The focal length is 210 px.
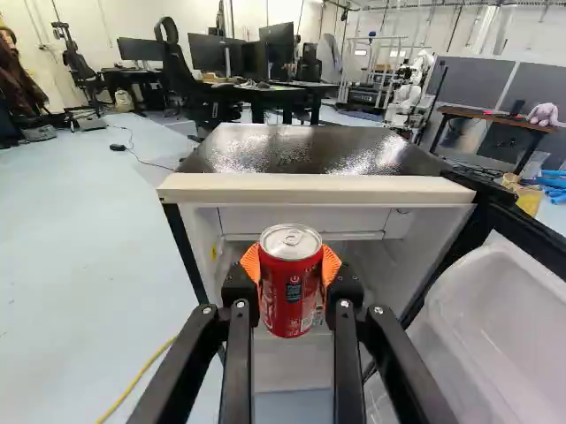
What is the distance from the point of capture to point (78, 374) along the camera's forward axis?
2.367 feet

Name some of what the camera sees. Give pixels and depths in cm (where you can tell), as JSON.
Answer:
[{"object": "red can", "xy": [292, 305]}, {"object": "open fridge", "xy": [314, 189], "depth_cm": 28.1}]

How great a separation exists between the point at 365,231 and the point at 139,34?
6.12m

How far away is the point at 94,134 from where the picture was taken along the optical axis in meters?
3.08

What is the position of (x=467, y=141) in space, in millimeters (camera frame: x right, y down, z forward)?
(2262, -1039, 2684)

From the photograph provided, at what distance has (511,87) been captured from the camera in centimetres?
219.4

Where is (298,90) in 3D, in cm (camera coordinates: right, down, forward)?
(4.9, -105.1, 167.3)

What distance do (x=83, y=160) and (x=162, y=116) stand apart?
2.42m

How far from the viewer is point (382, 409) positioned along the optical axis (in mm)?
477

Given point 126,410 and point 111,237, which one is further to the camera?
point 111,237

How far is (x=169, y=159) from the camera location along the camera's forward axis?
7.861 feet

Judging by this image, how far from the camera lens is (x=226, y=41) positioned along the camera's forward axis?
7.072 ft

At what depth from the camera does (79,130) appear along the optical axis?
328.6cm

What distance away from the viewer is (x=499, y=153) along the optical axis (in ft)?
8.10

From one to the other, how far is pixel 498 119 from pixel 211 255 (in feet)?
10.01

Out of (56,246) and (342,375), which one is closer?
(342,375)

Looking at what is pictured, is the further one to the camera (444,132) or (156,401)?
(444,132)

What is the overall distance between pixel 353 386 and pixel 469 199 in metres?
0.33
